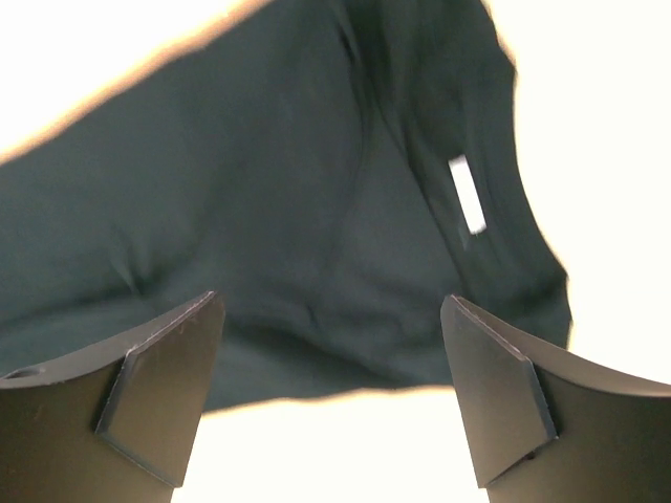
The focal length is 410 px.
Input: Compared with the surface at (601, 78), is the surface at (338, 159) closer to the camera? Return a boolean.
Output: False
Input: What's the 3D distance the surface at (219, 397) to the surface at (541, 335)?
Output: 269 mm.
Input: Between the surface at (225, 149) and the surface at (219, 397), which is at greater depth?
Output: The surface at (219, 397).
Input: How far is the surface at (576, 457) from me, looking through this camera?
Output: 66 mm.
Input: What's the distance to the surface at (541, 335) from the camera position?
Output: 250 mm.
